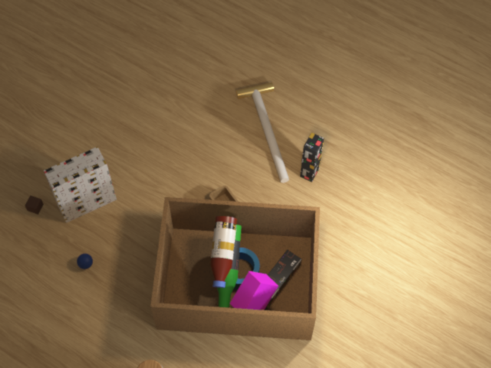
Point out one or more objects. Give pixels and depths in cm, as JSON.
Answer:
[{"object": "hammer", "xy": [265, 123], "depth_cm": 254.7}, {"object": "box", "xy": [80, 184], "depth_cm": 229.7}]

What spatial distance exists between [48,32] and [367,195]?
3.639 ft

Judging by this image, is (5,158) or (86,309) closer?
(86,309)

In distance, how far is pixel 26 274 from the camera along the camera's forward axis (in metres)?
2.350

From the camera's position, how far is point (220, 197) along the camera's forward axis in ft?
8.066

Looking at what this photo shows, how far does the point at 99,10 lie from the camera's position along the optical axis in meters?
2.774

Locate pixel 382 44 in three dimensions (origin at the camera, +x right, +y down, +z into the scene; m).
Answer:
(0.422, -0.432, 2.715)

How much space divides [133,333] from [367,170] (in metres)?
0.797

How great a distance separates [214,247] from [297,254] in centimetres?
28.2

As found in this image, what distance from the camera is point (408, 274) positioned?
2.353 m

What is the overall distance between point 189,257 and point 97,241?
0.849 feet

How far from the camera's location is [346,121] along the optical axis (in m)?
2.582

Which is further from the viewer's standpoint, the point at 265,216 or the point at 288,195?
the point at 288,195

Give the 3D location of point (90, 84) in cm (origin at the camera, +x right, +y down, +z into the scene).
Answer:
(-46.3, -29.8, 264.1)

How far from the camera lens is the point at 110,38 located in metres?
2.722

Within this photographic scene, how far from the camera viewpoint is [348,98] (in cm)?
262.0

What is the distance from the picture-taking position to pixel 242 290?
219.6 centimetres
